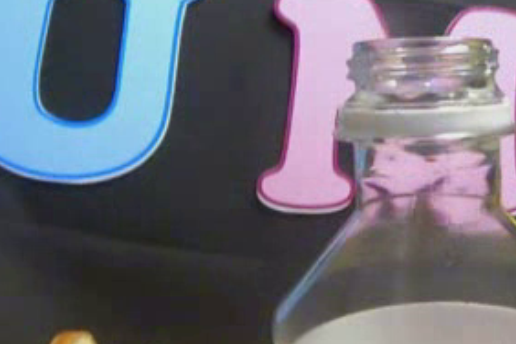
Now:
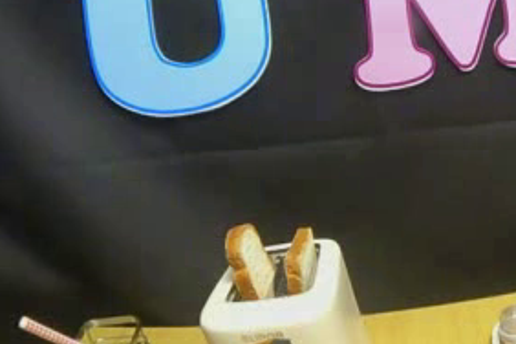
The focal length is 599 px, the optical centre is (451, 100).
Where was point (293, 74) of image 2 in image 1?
[184, 166]
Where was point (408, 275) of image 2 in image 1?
out of view
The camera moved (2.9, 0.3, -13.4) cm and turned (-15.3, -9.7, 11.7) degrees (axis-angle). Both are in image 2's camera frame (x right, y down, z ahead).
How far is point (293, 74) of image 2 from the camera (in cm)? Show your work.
In image 1: (184, 166)
Lens distortion: too large to triangulate
Depth by eye ~ 76.4 cm
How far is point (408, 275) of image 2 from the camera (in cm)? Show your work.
In image 1: out of view, so can't triangulate
Depth by eye ~ 80.5 cm
